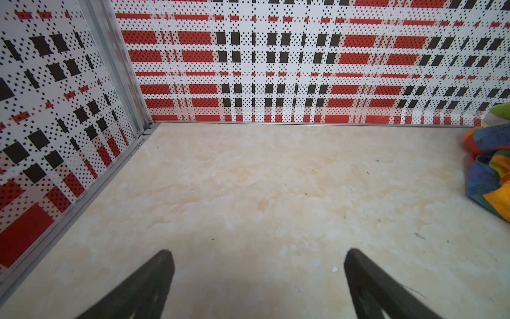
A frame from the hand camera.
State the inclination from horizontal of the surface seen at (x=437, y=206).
0 deg.
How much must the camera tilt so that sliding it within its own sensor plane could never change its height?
52 deg.
